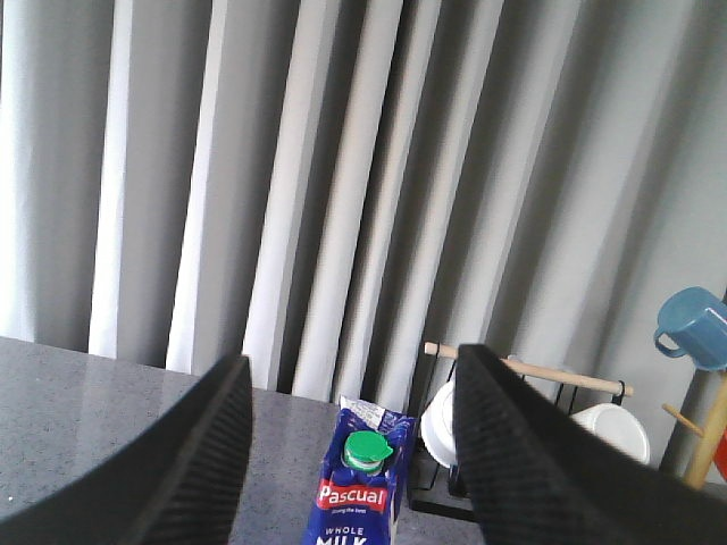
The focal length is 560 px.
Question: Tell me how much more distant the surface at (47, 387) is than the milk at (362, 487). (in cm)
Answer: 32.4 centimetres

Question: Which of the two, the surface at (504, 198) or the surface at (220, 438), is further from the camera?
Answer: The surface at (504, 198)

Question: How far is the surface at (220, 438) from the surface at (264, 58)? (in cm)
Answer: 72.6 centimetres

